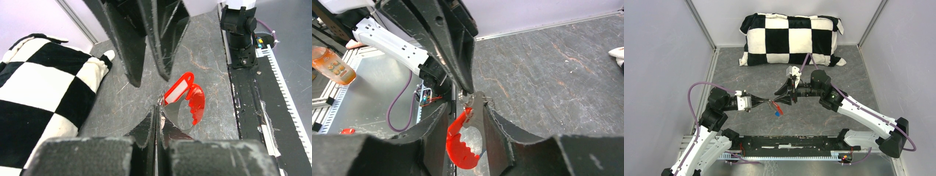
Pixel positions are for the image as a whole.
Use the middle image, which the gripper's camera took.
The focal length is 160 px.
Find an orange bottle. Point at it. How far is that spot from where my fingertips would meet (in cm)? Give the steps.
Where the fingertips would meet: pixel (465, 106), depth ≈ 15.0 cm
Orange bottle: pixel (331, 64), depth ≈ 57.8 cm
Forward = object depth − fingertip depth = 57.8 − 15.0 = 42.8 cm
Right of the fingertips ≈ -49.8 cm
Down from the fingertips ≈ -10.6 cm
Distance = √(forward² + right² + down²) = √(42.8² + (-49.8)² + (-10.6)²) = 66.5 cm
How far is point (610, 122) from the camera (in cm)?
39.9
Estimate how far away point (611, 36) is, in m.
0.547
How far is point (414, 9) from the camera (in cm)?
15.2
